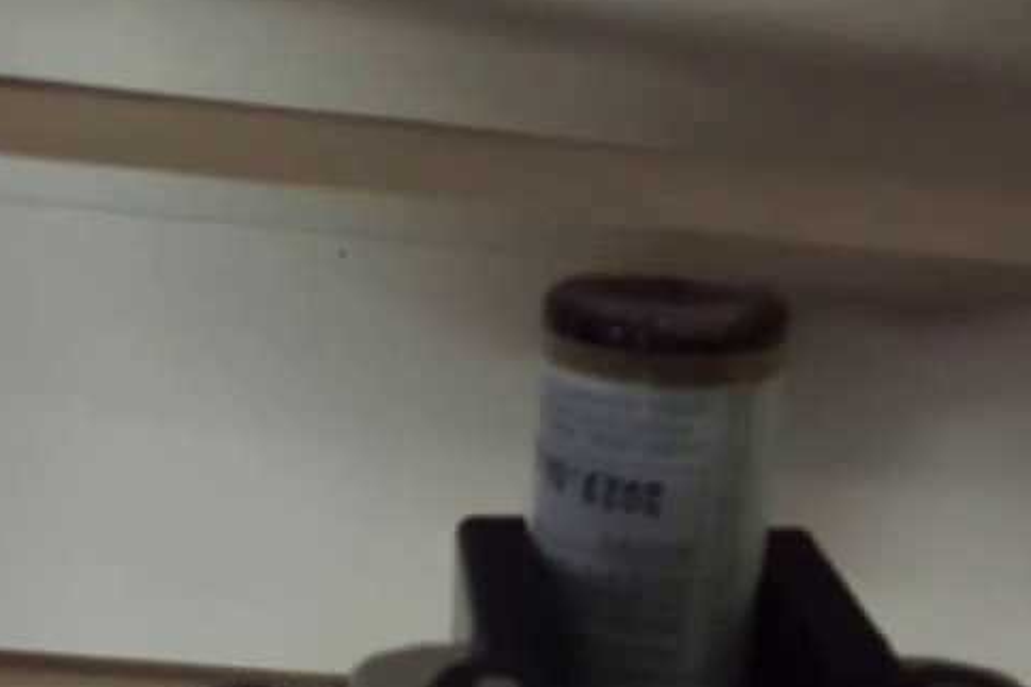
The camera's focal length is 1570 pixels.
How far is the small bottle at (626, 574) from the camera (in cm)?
15.9
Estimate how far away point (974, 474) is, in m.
0.23
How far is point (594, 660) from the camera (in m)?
0.16
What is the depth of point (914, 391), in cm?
22.5
